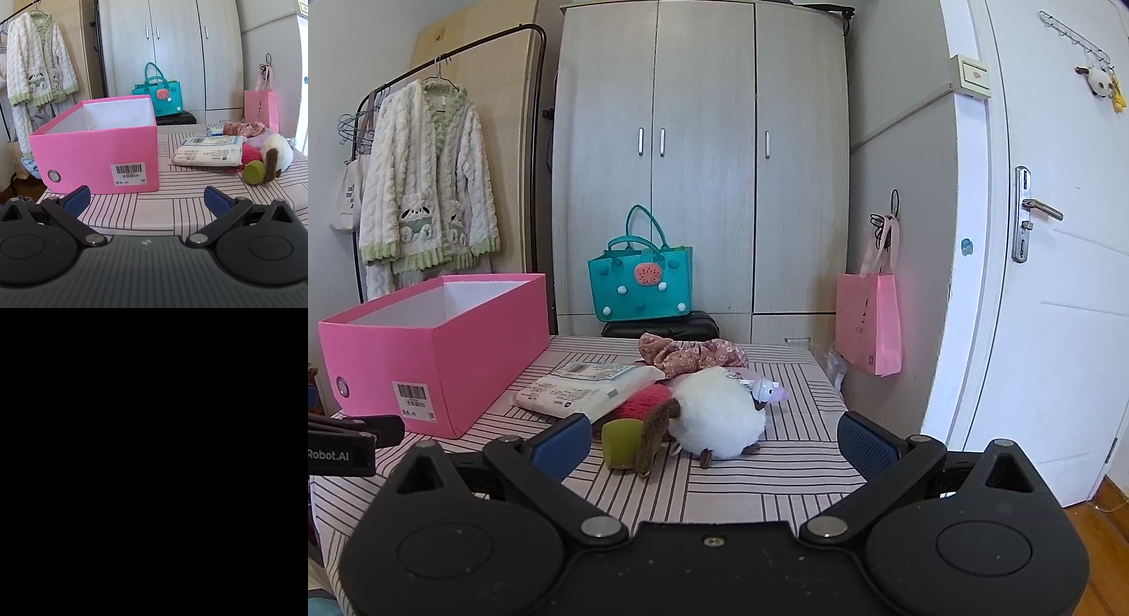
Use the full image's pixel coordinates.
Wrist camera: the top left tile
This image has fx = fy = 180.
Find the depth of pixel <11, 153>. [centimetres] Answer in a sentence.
That's 112.0 cm.
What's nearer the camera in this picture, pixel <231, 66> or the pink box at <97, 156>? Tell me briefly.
Looks like the pink box at <97, 156>.
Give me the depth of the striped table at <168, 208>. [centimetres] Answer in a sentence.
It's 24.5 cm away.
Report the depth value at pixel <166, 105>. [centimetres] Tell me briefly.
Roughly 107.2 cm.
